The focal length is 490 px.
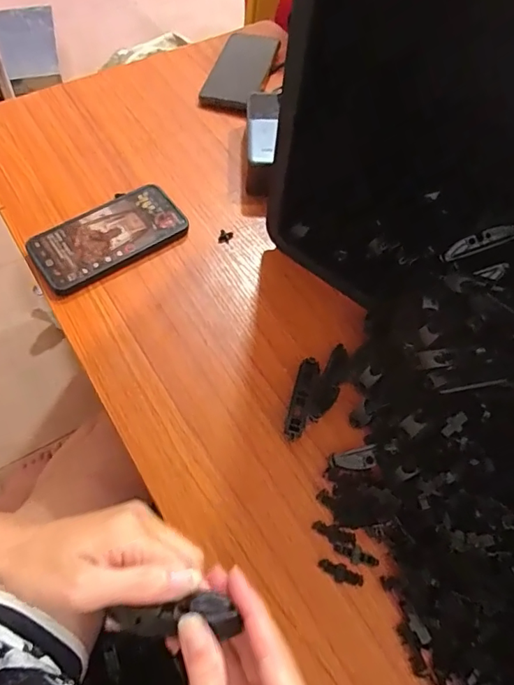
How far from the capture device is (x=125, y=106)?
64.2 cm

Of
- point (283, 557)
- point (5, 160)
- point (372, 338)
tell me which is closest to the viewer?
point (283, 557)

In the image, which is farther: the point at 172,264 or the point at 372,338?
the point at 172,264

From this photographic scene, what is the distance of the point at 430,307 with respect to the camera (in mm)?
462

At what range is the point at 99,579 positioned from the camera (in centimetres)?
24.7

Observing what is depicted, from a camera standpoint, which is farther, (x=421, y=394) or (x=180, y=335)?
(x=180, y=335)

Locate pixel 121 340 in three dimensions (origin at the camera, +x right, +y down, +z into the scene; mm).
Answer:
(-133, -3, 478)

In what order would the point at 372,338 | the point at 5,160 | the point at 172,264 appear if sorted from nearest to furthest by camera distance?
the point at 372,338, the point at 172,264, the point at 5,160

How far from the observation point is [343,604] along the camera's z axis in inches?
15.01

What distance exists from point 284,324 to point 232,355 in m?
0.067

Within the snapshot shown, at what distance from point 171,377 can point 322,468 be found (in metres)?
0.161

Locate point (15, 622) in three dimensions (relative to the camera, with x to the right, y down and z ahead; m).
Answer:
(-0.248, 0.287, 0.513)

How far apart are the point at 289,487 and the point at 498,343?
22.7cm

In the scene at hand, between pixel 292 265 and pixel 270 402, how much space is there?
6.56 inches

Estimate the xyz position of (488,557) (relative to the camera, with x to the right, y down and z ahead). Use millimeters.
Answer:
(168, 156, 364)

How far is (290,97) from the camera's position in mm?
405

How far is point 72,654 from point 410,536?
1.306ft

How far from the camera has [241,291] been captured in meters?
0.520

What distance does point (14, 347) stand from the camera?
1151 mm

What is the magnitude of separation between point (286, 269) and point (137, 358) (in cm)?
18.9

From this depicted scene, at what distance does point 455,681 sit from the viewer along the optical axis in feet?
1.177

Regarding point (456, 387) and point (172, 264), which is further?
point (172, 264)

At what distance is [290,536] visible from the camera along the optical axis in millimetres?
402
